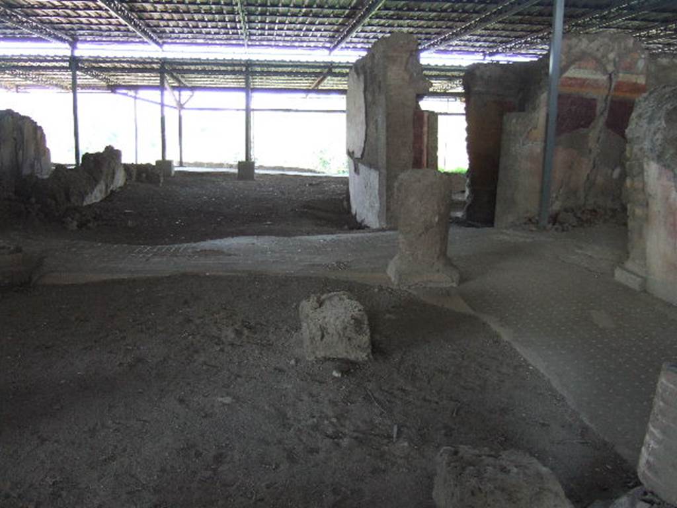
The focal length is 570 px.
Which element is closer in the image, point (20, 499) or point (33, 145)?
point (20, 499)

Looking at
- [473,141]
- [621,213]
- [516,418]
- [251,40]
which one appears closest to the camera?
[516,418]

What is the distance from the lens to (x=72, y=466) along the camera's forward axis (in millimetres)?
2793

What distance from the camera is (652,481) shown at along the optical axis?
2.27 meters

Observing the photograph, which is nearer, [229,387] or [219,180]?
[229,387]

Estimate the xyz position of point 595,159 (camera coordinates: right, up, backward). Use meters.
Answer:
(3.37, 1.24, -7.51)

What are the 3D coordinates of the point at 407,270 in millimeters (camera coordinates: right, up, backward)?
(636, -155, -5270)

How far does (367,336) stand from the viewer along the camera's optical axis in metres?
3.96

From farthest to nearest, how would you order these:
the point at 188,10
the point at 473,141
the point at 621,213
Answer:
the point at 188,10
the point at 473,141
the point at 621,213

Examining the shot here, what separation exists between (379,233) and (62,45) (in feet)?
40.0

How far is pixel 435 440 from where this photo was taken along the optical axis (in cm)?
311

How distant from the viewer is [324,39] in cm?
1450

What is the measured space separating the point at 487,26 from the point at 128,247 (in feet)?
30.5

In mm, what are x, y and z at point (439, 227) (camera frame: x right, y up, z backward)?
(923, 245, -5242)

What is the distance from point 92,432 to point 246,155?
52.3 ft

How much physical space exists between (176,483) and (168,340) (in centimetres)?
161

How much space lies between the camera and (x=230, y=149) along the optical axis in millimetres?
36562

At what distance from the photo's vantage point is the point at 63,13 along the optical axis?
40.5 feet

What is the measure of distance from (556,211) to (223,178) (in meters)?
13.0

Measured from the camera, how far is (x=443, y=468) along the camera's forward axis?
2398mm

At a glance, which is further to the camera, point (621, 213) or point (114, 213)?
point (114, 213)

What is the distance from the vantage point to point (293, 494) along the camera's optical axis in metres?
2.65

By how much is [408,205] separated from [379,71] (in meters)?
4.12
